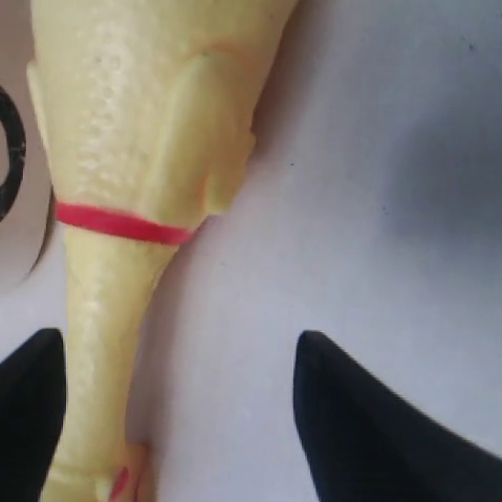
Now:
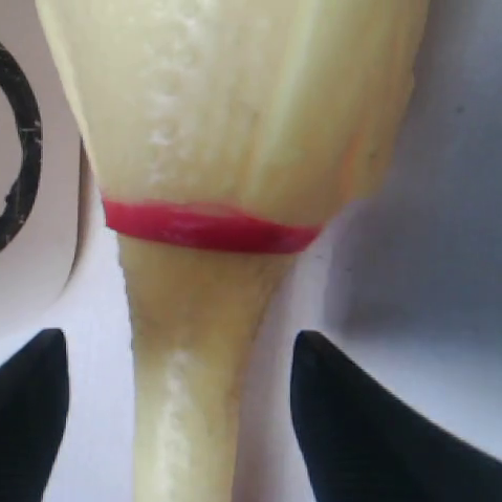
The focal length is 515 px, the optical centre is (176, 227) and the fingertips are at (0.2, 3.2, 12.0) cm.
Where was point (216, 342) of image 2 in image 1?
[117, 299]
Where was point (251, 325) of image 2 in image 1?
[142, 290]
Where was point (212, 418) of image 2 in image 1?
[110, 350]
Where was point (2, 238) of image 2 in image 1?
out of view
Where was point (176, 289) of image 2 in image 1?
[93, 260]
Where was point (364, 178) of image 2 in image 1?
[214, 200]
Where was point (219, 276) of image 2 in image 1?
[121, 253]
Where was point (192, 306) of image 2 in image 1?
[103, 272]
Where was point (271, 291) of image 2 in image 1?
[158, 269]
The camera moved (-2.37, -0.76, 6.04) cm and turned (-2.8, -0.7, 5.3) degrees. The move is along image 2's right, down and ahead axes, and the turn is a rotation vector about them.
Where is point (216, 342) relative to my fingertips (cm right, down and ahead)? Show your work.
Same point in image 1: (117, 299)
Lens distortion: small
Corrected for the turn = (117, 299) rotated by (2.8, 0.7, -5.3) degrees = (129, 278)
Parallax in x = 129 − 216 = -87 px
Pixels from centre = 129 − 176 = -47 px
Depth = (focal length × move right − pixels from centre × move ahead) / parallax = (515 × (-2.37) − (-47) × 6.04) / (-87) = (-1220.55 − (-283.88)) / (-87) = -936.67 / (-87) = 10.8 cm
Right of the camera = (x − centre x) × depth / focal length = (216 − 176) × 10.8 / 515 = 0.8 cm
Down from the camera = (y − centre y) × depth / focal length = (342 − 227) × 10.8 / 515 = 2.4 cm
From the fingertips = (right, down, depth) − fingertips = (0.8, 2.4, 10.8) − (0.2, 3.2, 12.0) = (0.6, -0.8, -1.2) cm
Between the fingers? maybe
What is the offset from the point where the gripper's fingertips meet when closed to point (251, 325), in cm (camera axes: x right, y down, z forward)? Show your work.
Same point in image 1: (142, 290)
Lens distortion: small
Corrected for the turn = (142, 290) rotated by (2.8, 0.7, -5.3) degrees = (153, 267)
Parallax in x = 153 − 251 = -98 px
Pixels from centre = 153 − 176 = -23 px
Depth = (focal length × move right − pixels from centre × move ahead) / parallax = (515 × (-2.37) − (-23) × 6.04) / (-98) = (-1220.55 − (-138.92)) / (-98) = -1081.63 / (-98) = 11.0 cm
Right of the camera = (x − centre x) × depth / focal length = (251 − 176) × 11.0 / 515 = 1.6 cm
Down from the camera = (y − centre y) × depth / focal length = (325 − 227) × 11.0 / 515 = 2.1 cm
From the fingertips = (right, down, depth) − fingertips = (1.6, 2.1, 11.0) − (0.2, 3.2, 12.0) = (1.4, -1.1, -1.0) cm
Between the fingers? maybe
